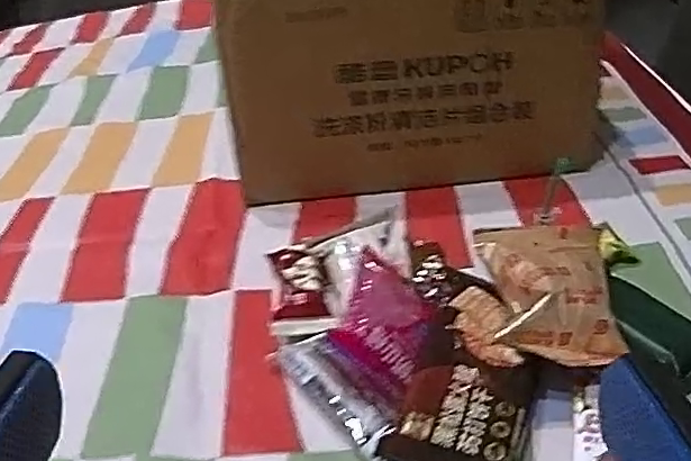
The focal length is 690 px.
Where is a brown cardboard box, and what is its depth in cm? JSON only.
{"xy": [415, 46], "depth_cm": 38.2}
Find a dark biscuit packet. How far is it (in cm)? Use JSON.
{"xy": [464, 417], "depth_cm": 26.0}
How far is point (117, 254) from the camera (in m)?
0.409
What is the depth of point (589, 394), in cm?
27.1
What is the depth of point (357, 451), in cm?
27.6
